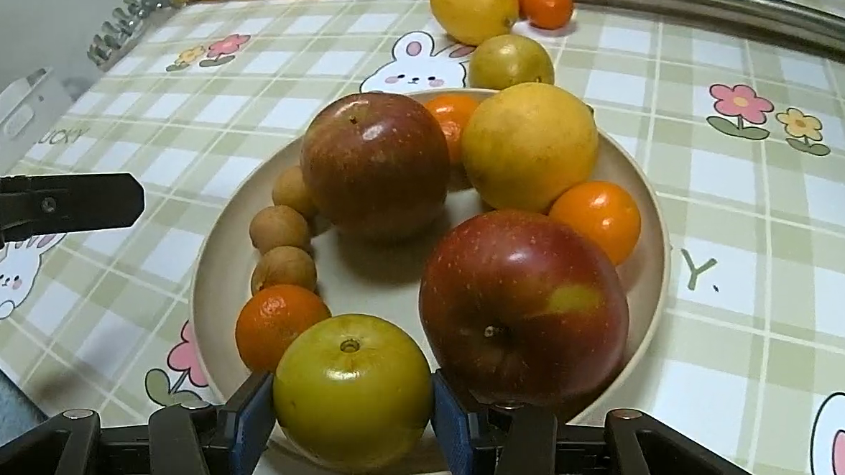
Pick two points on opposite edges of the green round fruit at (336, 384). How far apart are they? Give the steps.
True size: about 4.1 cm
Endpoints: (282, 357), (424, 428)
Size in pixels = sqrt((424 - 282)^2 + (428 - 357)^2) = 159 px
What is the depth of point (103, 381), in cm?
24.4
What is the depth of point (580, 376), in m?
0.142
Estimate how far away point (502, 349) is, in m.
0.147
